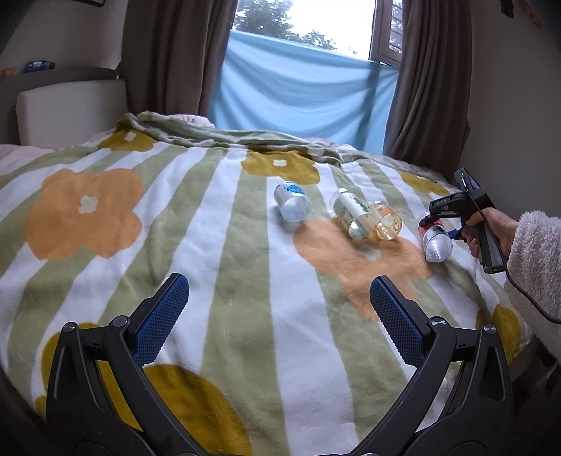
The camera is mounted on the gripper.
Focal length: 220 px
Which one is more distant from the lens: the flowered blanket at (217, 267) or the spot at (402, 62)? The spot at (402, 62)
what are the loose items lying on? a bed with a blanket
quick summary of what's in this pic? A gripper's two blue-padded fingers face a few containers lying on a bed, while a person at the right holds a black handheld tool near one of them.
checking depth order, the spot at (436, 68) or the spot at (150, 296) nearer the camera? The spot at (150, 296)
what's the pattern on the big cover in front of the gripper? It has green and white stripes with large orange and yellow flowers.
For my depth test, please say which of the spot at (389, 138) and the spot at (267, 134) is the farther object. The spot at (389, 138)
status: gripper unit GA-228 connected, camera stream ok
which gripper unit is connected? GA-228
